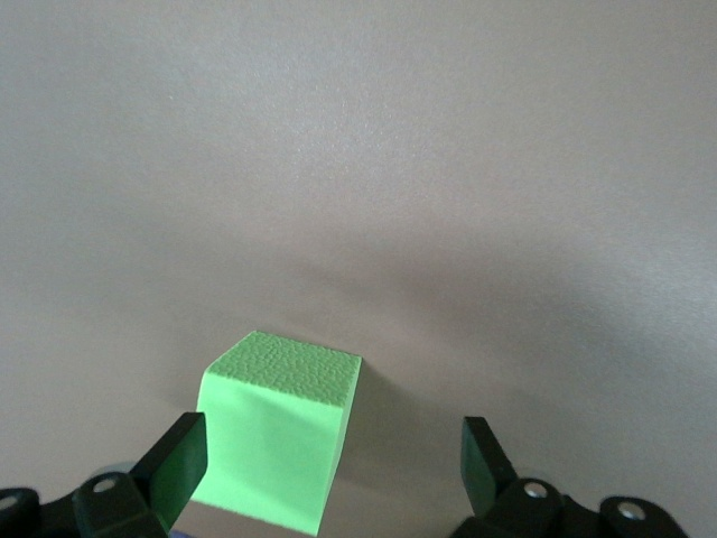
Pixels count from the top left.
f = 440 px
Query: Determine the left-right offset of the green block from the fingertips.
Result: 2.3 centimeters to the left
